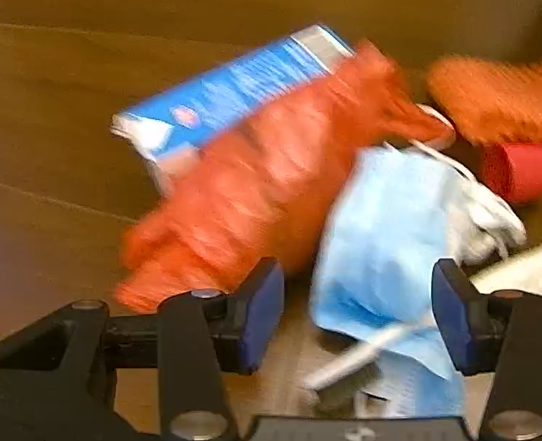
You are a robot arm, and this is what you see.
[request] Please estimate how far the orange plastic bag at x=255, y=185 lies from the blue face mask at x=387, y=236. In mm, please.
[reply] 56 mm
[request] Compute the norm of the vector from the surface at x=523, y=396 to the blue carton at x=233, y=90. In mm, please.
[reply] 222 mm
[request] In the actual world, the surface at x=433, y=174 is how far from the red cap at x=518, y=169? In mm, please.
[reply] 52 mm
[request] Need the farther of the blue carton at x=233, y=90 and the orange plastic bag at x=255, y=185 from the camera.
[reply] the blue carton
[request] Depth to the surface at x=523, y=396, please. In mm, please.
[reply] 67 mm
[request] What's the distance to the red cap at x=518, y=169 from the camera position? In mm, please.
[reply] 251 mm
[request] Please tell me the depth of the blue face mask at x=387, y=236 as seen from the camera. In mm, please.
[reply] 218 mm
